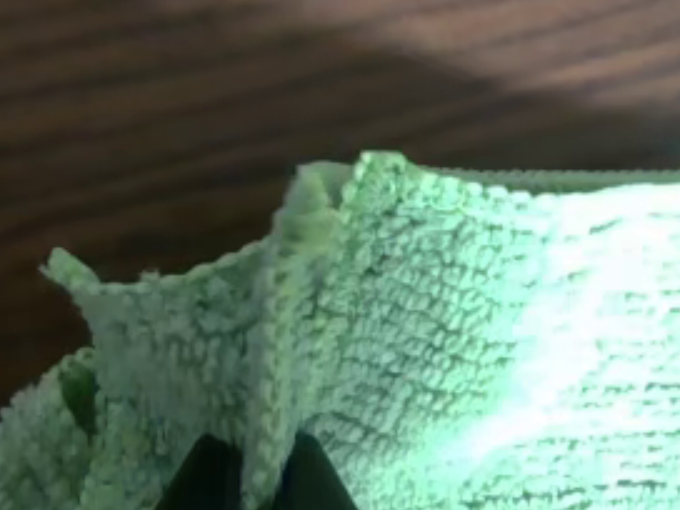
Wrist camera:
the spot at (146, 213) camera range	0.11 meters
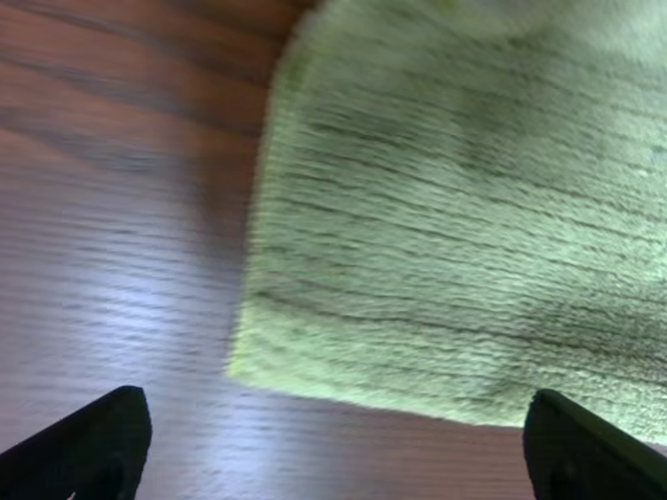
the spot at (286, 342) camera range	0.15 meters
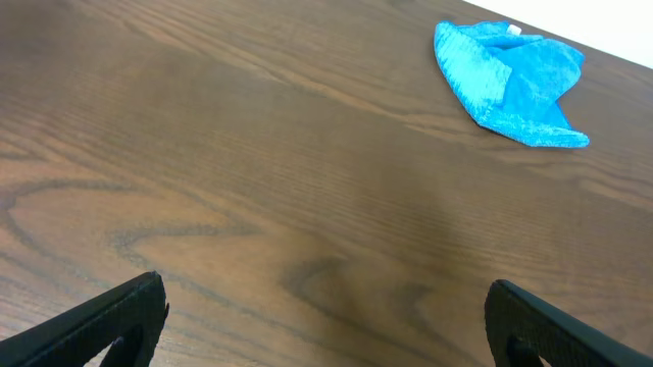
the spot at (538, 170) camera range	0.39 meters
